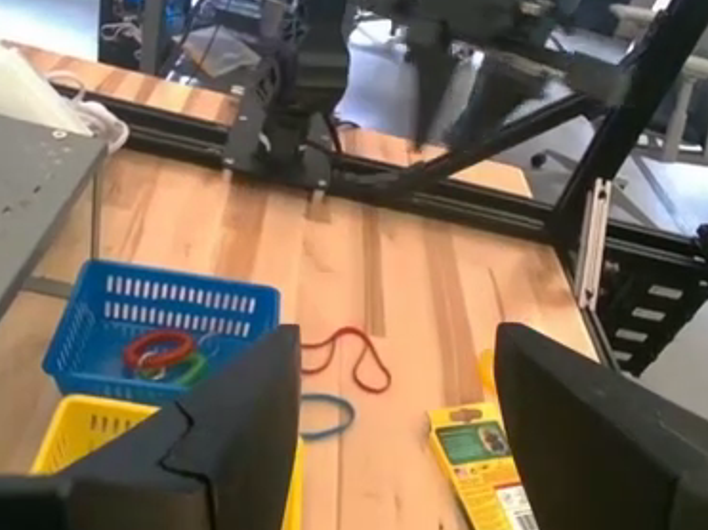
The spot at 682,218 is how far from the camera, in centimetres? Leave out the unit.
282.0
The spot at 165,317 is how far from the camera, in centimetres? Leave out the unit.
50.6
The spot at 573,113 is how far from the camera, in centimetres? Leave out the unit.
66.7
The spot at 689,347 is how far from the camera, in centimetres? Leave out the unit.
225.1
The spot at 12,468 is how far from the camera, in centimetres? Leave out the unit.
39.8
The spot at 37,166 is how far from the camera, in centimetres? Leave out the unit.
38.5
